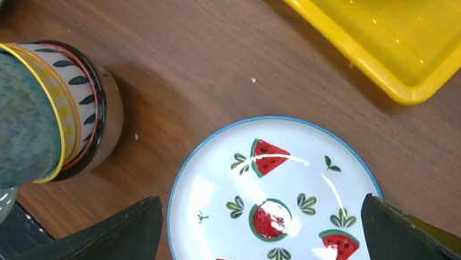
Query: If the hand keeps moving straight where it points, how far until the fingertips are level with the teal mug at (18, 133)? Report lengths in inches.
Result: About 3.5 inches
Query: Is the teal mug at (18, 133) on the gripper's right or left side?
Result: Left
